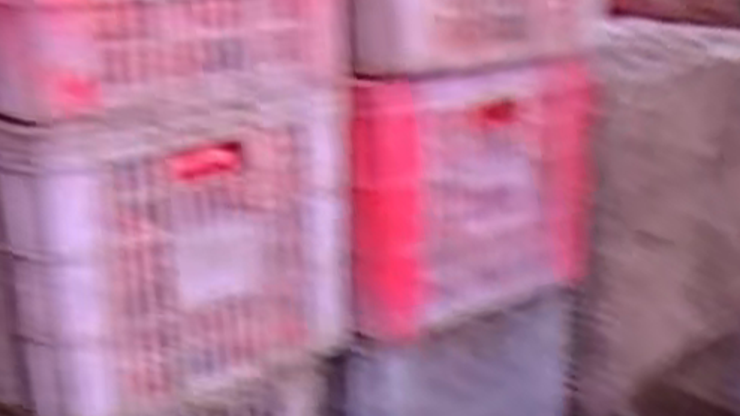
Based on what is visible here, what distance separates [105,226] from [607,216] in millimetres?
847

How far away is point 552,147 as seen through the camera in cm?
134.3

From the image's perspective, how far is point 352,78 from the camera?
1.13 meters

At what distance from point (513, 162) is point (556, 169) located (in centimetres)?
9.4

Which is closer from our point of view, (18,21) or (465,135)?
(18,21)

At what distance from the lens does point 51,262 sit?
3.090 ft

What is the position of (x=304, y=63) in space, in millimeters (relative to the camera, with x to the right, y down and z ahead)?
(-59, -130, 1037)

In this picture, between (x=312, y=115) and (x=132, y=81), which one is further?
(x=312, y=115)

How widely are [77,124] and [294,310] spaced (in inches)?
12.65

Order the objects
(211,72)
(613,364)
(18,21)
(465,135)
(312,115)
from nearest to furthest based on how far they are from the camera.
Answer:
(18,21), (211,72), (312,115), (465,135), (613,364)

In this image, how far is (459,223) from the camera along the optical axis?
1.28 m

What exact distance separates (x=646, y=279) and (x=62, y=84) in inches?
44.28

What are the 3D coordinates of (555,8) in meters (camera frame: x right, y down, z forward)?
(0.206, -0.223, 1.290)

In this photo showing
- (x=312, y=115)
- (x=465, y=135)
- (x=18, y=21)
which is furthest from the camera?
(x=465, y=135)

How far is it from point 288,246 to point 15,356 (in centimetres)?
27.0

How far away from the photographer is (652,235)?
1.77 metres

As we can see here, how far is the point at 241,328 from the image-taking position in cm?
106.5

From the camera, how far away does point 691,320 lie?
6.395 feet

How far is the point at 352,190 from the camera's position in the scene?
3.892 ft

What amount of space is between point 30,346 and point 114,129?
0.21 meters

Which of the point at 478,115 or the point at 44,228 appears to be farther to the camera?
the point at 478,115

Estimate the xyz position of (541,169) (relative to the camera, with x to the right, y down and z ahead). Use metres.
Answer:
(0.199, -0.044, 1.328)

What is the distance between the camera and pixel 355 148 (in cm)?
117.1
